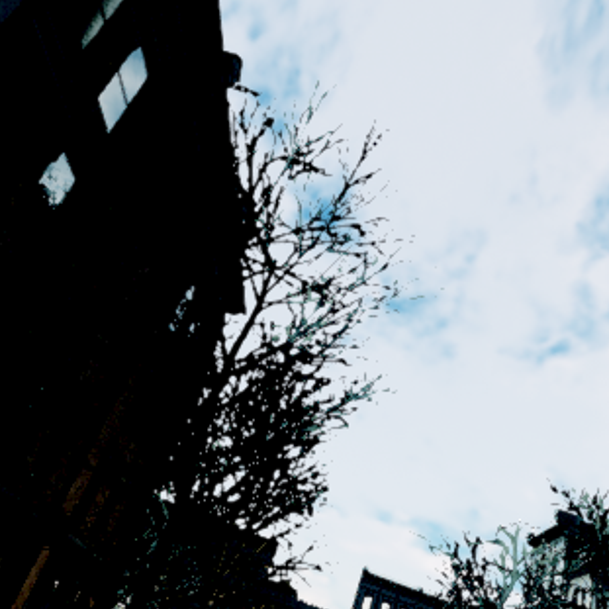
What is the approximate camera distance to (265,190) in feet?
34.8

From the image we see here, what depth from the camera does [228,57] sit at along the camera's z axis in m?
14.6

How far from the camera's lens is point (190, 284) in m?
18.8

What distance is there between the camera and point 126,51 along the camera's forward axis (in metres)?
11.7

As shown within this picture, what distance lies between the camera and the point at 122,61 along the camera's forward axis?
38.2 ft

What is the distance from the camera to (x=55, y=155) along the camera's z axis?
10.3 meters

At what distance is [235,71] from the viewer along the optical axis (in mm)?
14939

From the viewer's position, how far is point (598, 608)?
2495cm
